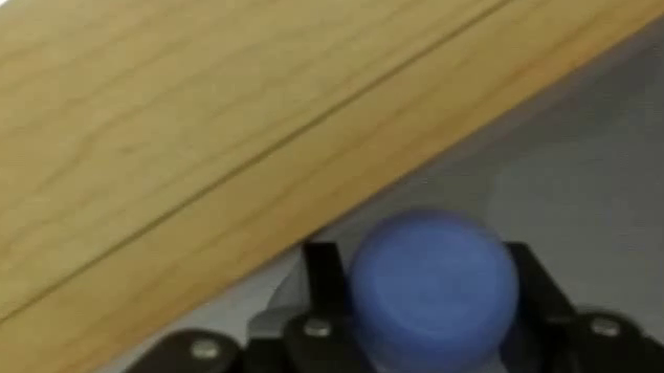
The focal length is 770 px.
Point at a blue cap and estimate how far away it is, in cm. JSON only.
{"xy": [432, 266], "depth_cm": 14.6}
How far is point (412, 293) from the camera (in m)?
0.14
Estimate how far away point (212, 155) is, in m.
0.14
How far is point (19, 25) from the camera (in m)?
0.14
